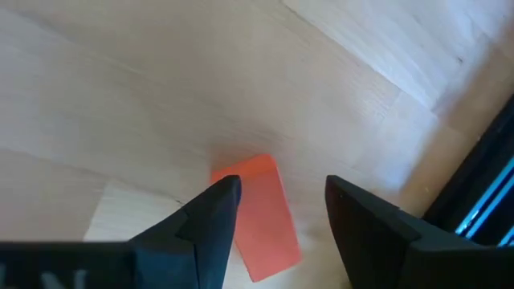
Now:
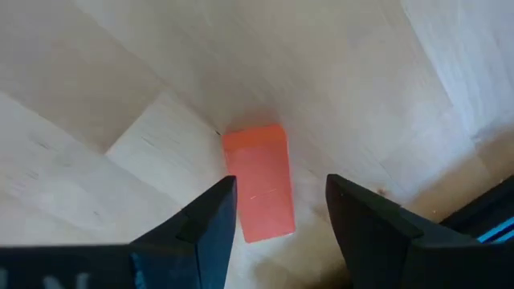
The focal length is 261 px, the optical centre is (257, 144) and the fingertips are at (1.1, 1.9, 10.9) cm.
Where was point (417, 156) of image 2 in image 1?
[387, 147]
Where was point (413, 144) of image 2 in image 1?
[379, 138]
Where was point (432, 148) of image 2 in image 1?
[399, 134]
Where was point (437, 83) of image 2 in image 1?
[375, 75]
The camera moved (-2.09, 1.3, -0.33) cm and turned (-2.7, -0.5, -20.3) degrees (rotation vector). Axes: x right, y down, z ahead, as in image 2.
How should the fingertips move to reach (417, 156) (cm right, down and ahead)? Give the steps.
In image 1: (387, 147)
Lens distortion: small
Corrected for the turn = (387, 147) rotated by (2.7, 0.5, 20.3) degrees = (382, 180)
Parallax in x = 382 - 417 = -35 px
Pixels from centre = 382 - 257 = 125 px
Depth = (focal length × move right - pixels from centre × move ahead) / parallax = (261 × (-2.09) - 125 × (-0.33)) / (-35) = (-545.49 - (-41.25)) / (-35) = -504.24 / (-35) = 14.4 cm
Right of the camera = (x - centre x) × depth / focal length = (417 - 257) × 14.4 / 261 = 8.8 cm
Down from the camera = (y - centre y) × depth / focal length = (156 - 144) × 14.4 / 261 = 0.7 cm
Offset = (right, down, depth) - fingertips = (8.8, 0.7, 14.4) - (1.1, 1.9, 10.9) = (7.7, -1.2, 3.5) cm
Would the fingertips close on that exact spot? no
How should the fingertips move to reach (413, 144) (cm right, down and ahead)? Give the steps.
In image 1: (379, 138)
Lens distortion: small
Corrected for the turn = (379, 138) rotated by (2.7, 0.5, 20.3) degrees = (378, 169)
Parallax in x = 378 - 413 = -35 px
Pixels from centre = 378 - 257 = 121 px
Depth = (focal length × move right - pixels from centre × move ahead) / parallax = (261 × (-2.09) - 121 × (-0.33)) / (-35) = (-545.49 - (-39.93)) / (-35) = -505.56 / (-35) = 14.4 cm
Right of the camera = (x - centre x) × depth / focal length = (413 - 257) × 14.4 / 261 = 8.6 cm
Down from the camera = (y - centre y) × depth / focal length = (144 - 144) × 14.4 / 261 = 0.0 cm
Offset = (right, down, depth) - fingertips = (8.6, 0.0, 14.4) - (1.1, 1.9, 10.9) = (7.5, -1.9, 3.5) cm
Would the fingertips close on that exact spot? no
